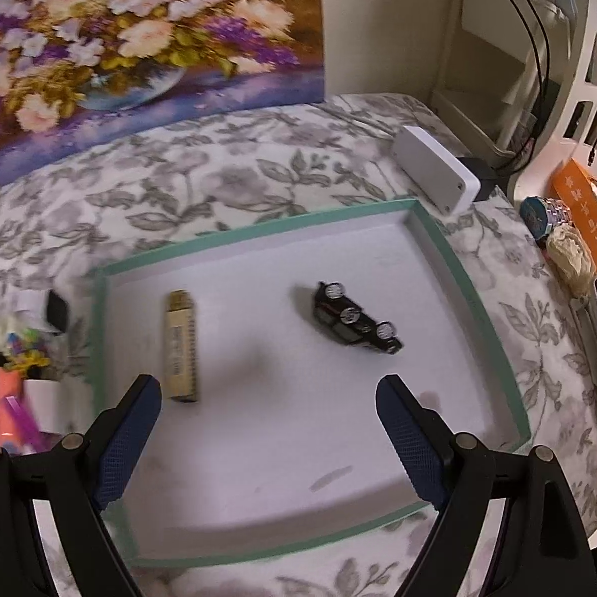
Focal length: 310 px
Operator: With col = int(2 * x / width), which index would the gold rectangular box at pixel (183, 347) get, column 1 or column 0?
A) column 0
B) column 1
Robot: A)
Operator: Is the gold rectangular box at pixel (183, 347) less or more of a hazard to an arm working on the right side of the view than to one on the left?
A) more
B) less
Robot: B)
